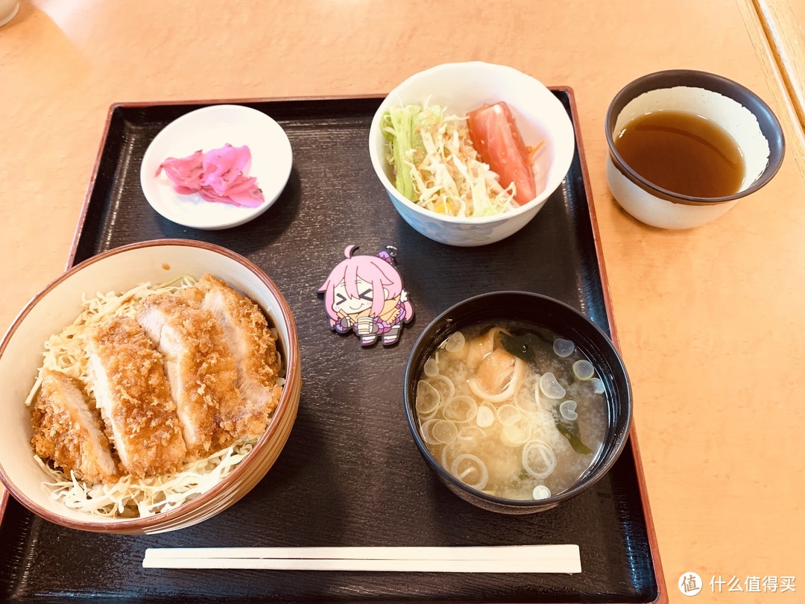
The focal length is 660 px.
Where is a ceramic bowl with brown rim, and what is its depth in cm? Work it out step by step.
Position in the image: (705, 107)
Edges: (607, 175), (773, 112)
Span in the image = √((773 − 607)² + (175 − 112)²) = 178 px
Physical span ≈ 10.2 cm
Depth = focal length × physical span ÷ span in the image = 660 × 10.2 ÷ 178 = 37.8 cm
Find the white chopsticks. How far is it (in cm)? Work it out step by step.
Position in the image: (371, 557)
Edges: (146, 557), (581, 561)
Span in the image = √((581 − 146)² + (561 − 557)²) = 435 px
Physical span ≈ 20.1 cm
Depth = focal length × physical span ÷ span in the image = 660 × 20.1 ÷ 435 = 30.5 cm
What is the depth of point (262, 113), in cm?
42.2
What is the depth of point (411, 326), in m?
0.365
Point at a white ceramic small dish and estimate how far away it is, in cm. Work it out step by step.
Position in the image: (462, 101)
Edges: (398, 211), (547, 89)
Span in the image = √((547 − 398)² + (211 − 89)²) = 193 px
Physical span ≈ 11.2 cm
Depth = focal length × physical span ÷ span in the image = 660 × 11.2 ÷ 193 = 38.3 cm
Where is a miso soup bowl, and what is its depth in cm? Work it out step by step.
Position in the image: (563, 329)
Edges: (442, 314), (616, 457)
Span in the image = √((616 − 442)² + (457 − 314)²) = 225 px
Physical span ≈ 10.6 cm
Depth = focal length × physical span ÷ span in the image = 660 × 10.6 ÷ 225 = 31.1 cm
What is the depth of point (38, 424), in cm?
29.8
